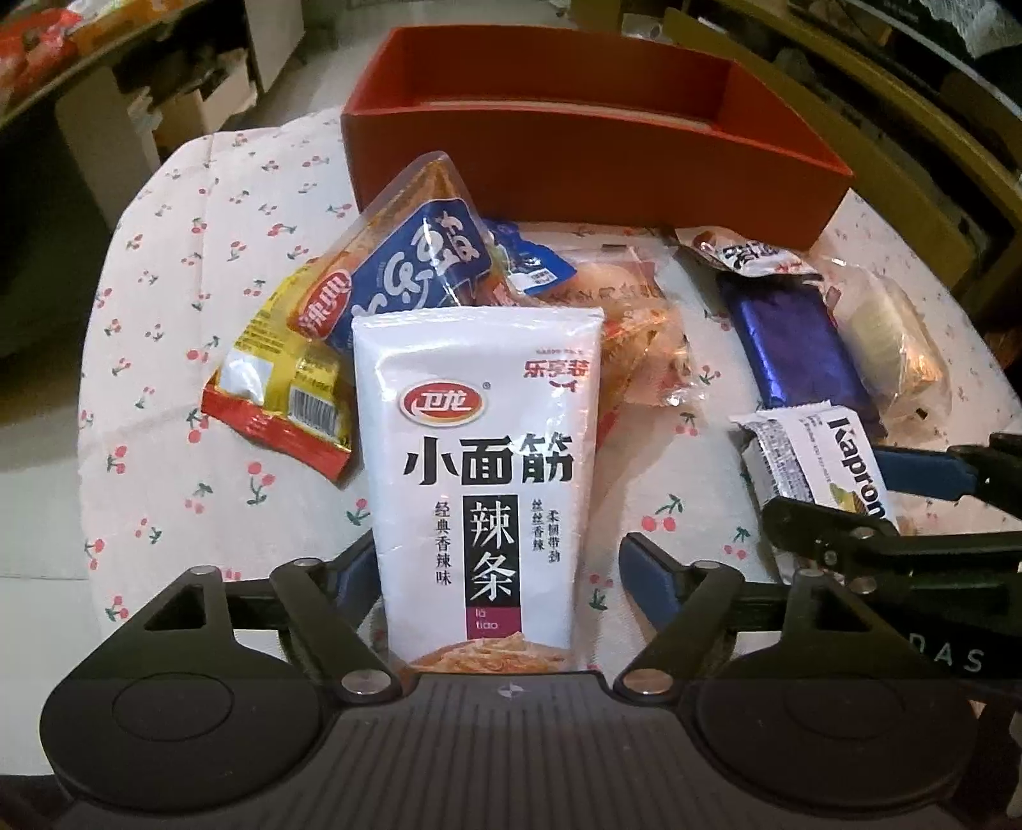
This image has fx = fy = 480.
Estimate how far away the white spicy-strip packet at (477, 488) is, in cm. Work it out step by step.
Actual size ~ 5.9 cm
Endpoints: (369, 488), (589, 490)
Apparent size = sqrt((589 - 369)**2 + (490 - 488)**2) = 220 px
Depth = focal length * actual size / apparent size = 480 * 5.9 / 220 = 12.9 cm
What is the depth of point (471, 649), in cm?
11.6
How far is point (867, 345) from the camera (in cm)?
18.8
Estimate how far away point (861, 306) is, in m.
0.192
